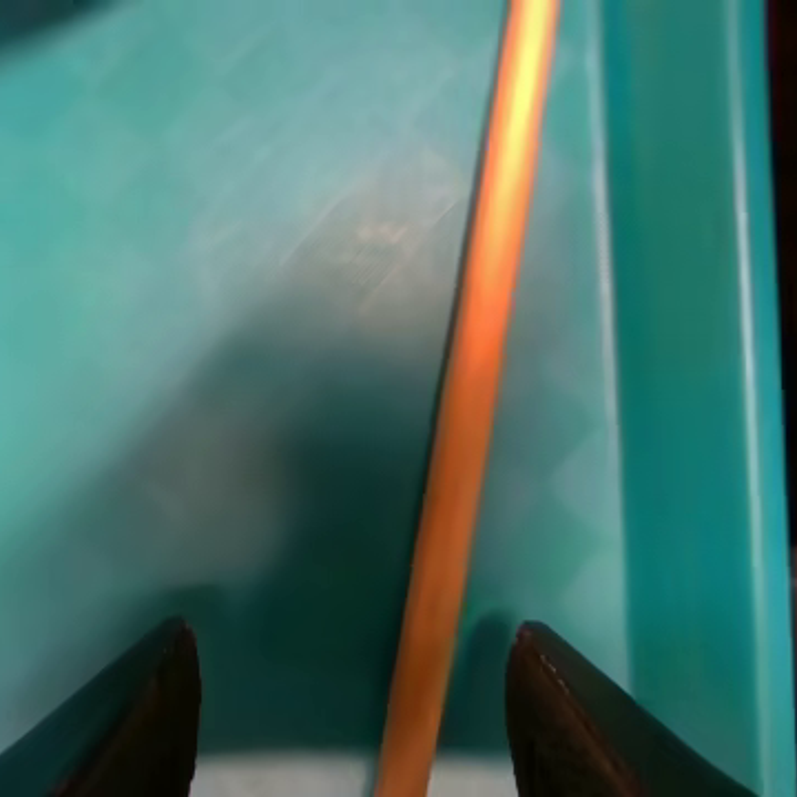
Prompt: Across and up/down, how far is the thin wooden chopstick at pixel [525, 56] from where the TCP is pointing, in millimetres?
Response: 25 mm right, 73 mm up.

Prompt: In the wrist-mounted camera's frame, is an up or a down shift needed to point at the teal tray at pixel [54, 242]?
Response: Up.

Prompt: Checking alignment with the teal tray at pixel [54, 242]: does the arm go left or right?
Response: Left.

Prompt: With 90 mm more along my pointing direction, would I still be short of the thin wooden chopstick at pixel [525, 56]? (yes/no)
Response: No.

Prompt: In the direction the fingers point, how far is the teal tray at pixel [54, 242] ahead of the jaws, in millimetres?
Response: 32 mm.

